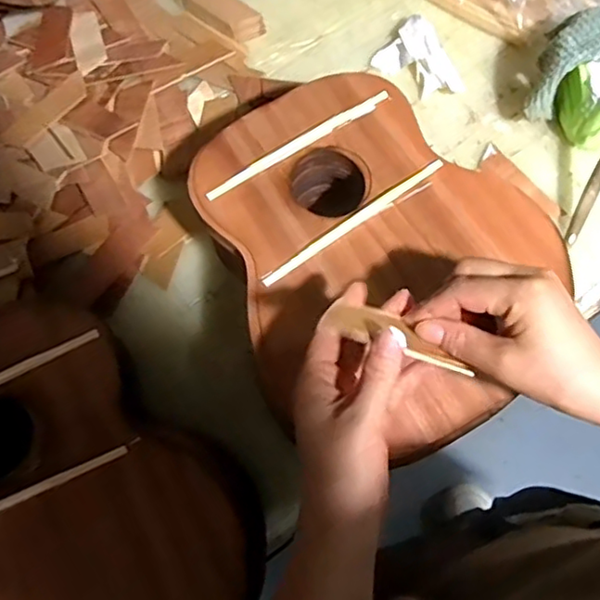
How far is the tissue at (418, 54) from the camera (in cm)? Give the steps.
Opposite edges: (396, 32), (464, 91)
Physical span ≈ 9.5 cm
Apparent span = √((464 − 396)² + (91 − 32)²) = 90 px
Focal length ≈ 630 px
Depth = focal length × physical span / apparent span = 630 × 9.5 / 90 = 66.5 cm
